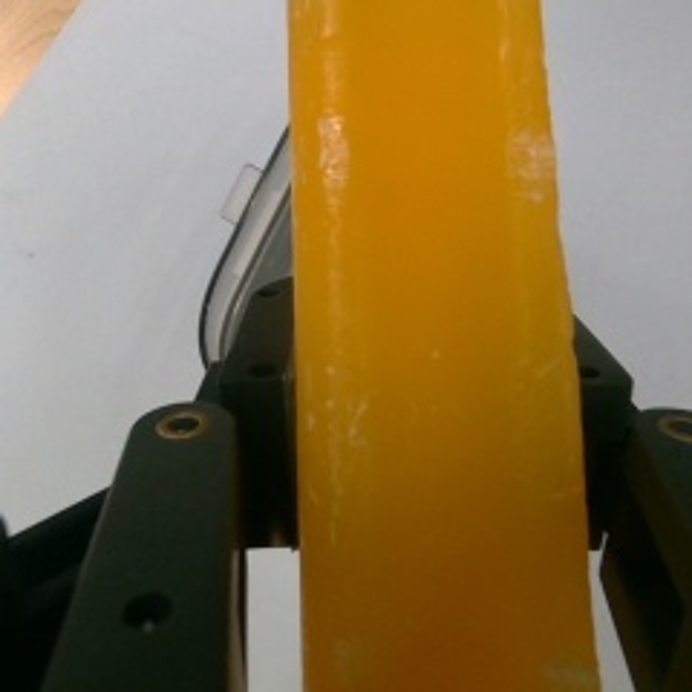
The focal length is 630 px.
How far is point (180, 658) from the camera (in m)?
0.05
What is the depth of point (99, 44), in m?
0.30
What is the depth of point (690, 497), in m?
0.07
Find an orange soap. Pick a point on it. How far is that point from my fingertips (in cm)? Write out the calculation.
Where the fingertips would meet: pixel (385, 319), depth ≈ 10.8 cm
Orange soap: pixel (439, 436), depth ≈ 7.2 cm
Forward = object depth − fingertip depth = 7.2 − 10.8 = -3.6 cm
Right of the fingertips ≈ 0.5 cm
Down from the fingertips ≈ 1.5 cm
Total distance = √(forward² + right² + down²) = √((-3.6)² + 0.5² + 1.5²) = 3.9 cm
